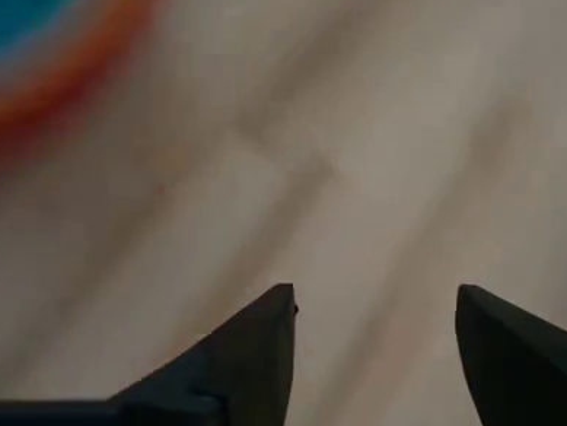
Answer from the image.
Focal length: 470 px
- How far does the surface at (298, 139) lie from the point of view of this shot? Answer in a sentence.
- I'd estimate 0.313 metres.
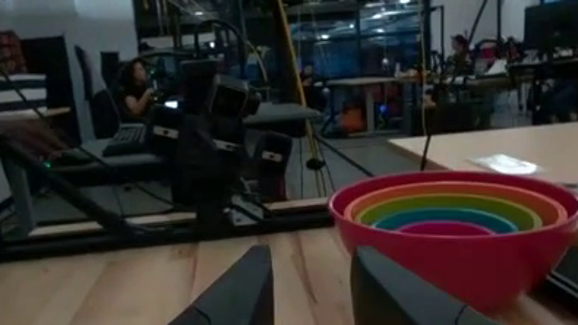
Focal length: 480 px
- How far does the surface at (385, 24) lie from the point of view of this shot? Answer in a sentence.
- I'd estimate 5.617 metres.
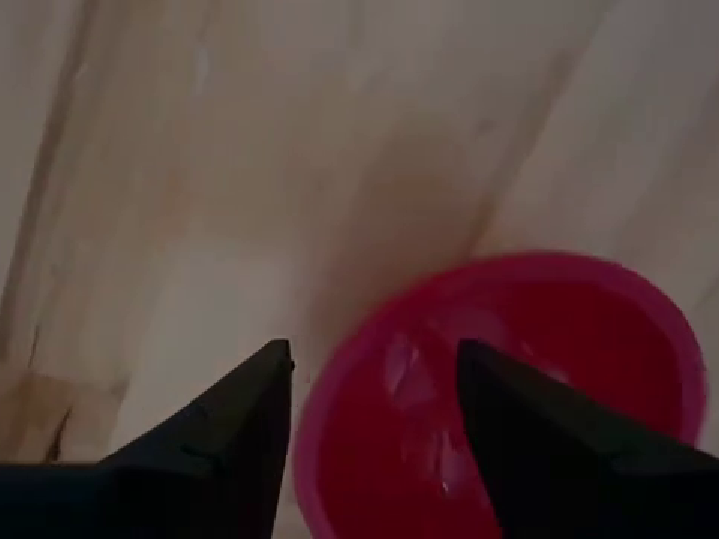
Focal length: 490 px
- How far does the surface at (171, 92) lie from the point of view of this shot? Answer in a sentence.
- I'd estimate 0.142 metres.
